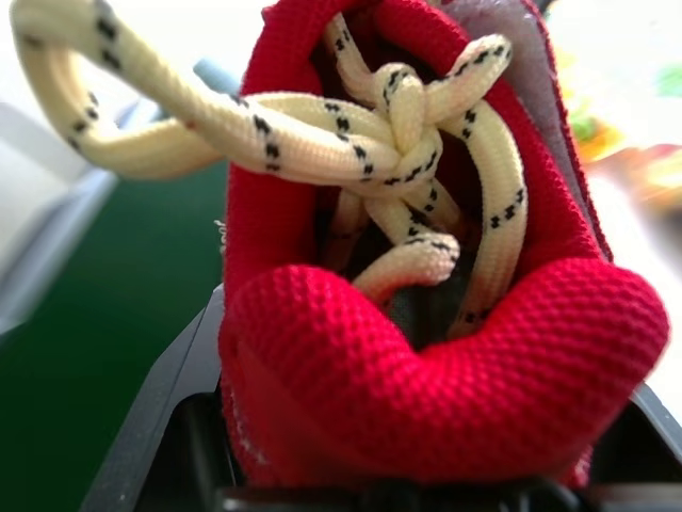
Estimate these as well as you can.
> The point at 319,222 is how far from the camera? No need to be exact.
Its depth is about 0.07 m.
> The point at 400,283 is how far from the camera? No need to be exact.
Its depth is about 0.06 m.
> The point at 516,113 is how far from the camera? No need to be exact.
Its depth is about 0.06 m.
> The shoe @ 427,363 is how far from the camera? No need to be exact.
Its depth is about 0.06 m.
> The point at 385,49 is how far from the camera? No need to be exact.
Its depth is about 0.07 m.
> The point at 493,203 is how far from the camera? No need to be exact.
Its depth is about 0.06 m.
